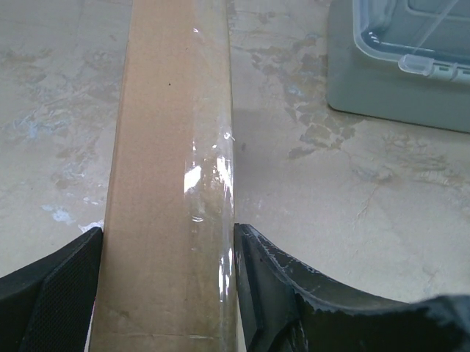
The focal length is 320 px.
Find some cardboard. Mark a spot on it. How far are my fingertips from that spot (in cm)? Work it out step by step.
Where the fingertips would meet: pixel (172, 230), depth: about 14.8 cm
Cardboard: pixel (164, 308), depth: about 12.5 cm
Ahead = object depth - fingertip depth = 12.5 - 14.8 = -2.3 cm
Right of the fingertips: about -0.2 cm
Down from the fingertips: about 2.7 cm
Distance = sqrt(ahead^2 + right^2 + down^2) = sqrt((-2.3)^2 + (-0.2)^2 + 2.7^2) = 3.6 cm
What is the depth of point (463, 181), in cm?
35.4
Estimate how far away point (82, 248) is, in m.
0.110
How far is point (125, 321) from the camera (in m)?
0.124
